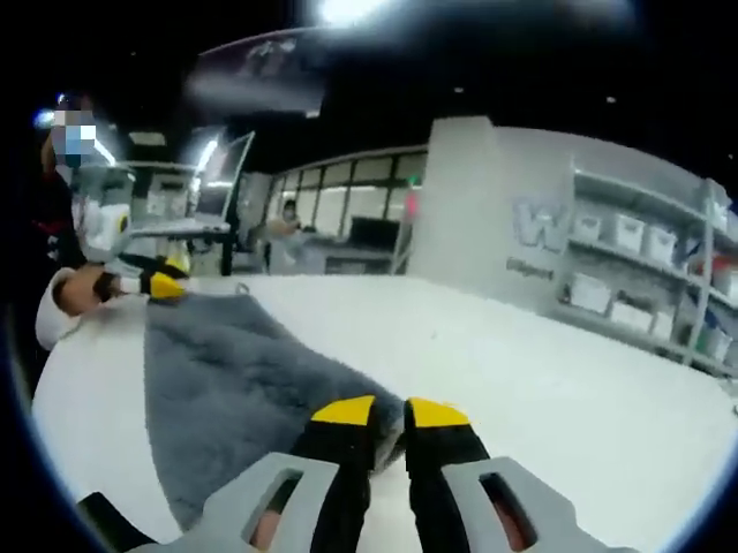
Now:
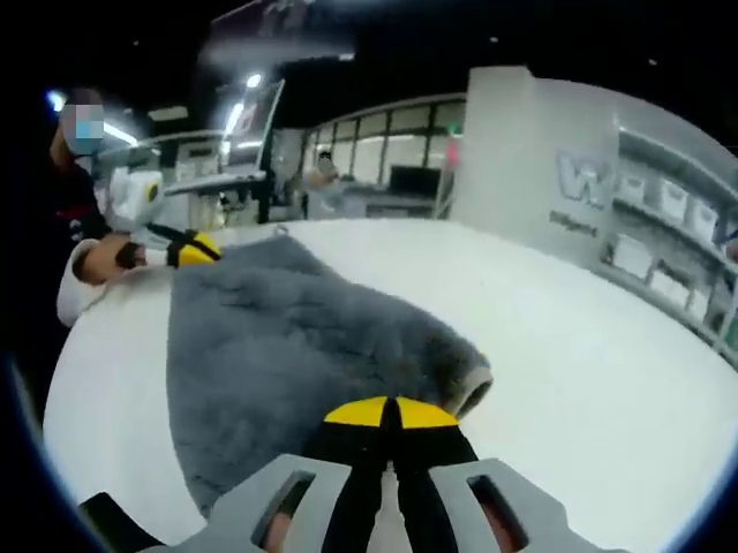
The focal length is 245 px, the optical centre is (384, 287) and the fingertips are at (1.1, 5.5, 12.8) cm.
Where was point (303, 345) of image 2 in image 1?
[262, 399]
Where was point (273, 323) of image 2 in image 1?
[235, 380]
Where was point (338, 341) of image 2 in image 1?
[290, 396]
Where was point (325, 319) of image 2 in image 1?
[281, 377]
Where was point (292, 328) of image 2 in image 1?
[252, 386]
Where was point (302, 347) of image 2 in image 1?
[261, 401]
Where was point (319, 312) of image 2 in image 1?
[276, 372]
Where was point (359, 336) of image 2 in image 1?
[306, 393]
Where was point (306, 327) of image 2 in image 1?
[265, 384]
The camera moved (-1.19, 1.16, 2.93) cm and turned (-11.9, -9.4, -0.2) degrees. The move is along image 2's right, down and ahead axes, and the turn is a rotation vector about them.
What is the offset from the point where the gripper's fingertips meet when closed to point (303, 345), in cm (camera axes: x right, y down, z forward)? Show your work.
Match in image 1: (262, 399)
Lens distortion: too large to triangulate
Estimated depth ≈ 14.0 cm
Right of the camera ≈ -4.9 cm
Down from the camera ≈ 3.5 cm
Offset = (right, down, depth) - fingertips = (-4.9, 3.5, 14.0) - (1.1, 5.5, 12.8) = (-6.0, -2.0, 1.2) cm
Between the fingers? no
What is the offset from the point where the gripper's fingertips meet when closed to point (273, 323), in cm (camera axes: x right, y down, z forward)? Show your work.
Match in image 1: (235, 380)
Lens distortion: too large to triangulate
Estimated depth ≈ 15.5 cm
Right of the camera ≈ -7.7 cm
Down from the camera ≈ 2.5 cm
Offset = (right, down, depth) - fingertips = (-7.7, 2.5, 15.5) - (1.1, 5.5, 12.8) = (-8.8, -3.0, 2.7) cm
Between the fingers? no
